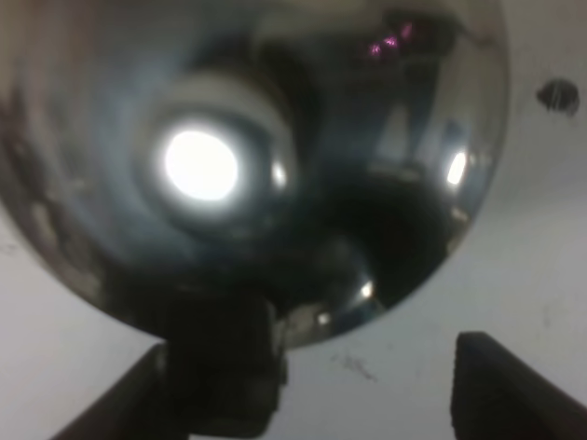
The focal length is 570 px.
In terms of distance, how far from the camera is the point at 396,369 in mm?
191

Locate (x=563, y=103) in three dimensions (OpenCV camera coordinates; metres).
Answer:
(0.078, -0.034, 0.166)

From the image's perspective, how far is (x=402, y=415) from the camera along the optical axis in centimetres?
19.7

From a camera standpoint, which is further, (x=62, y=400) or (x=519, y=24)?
(x=62, y=400)

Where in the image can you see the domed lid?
(228, 164)

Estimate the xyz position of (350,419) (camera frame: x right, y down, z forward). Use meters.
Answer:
(0.020, 0.069, 0.197)

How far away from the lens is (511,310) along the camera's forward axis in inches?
7.31

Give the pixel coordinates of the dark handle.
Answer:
[223, 364]

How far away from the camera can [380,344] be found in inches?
7.40

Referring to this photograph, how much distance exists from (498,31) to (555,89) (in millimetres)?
25

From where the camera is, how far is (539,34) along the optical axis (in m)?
0.16

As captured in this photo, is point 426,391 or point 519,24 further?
point 426,391

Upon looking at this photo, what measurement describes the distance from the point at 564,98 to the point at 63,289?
6.34 inches

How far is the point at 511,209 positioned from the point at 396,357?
0.06 metres

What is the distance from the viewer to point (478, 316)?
0.19 m

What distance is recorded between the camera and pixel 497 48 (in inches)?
6.14

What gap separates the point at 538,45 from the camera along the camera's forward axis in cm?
16.0

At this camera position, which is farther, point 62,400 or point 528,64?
point 62,400

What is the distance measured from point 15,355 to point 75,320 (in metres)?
0.02
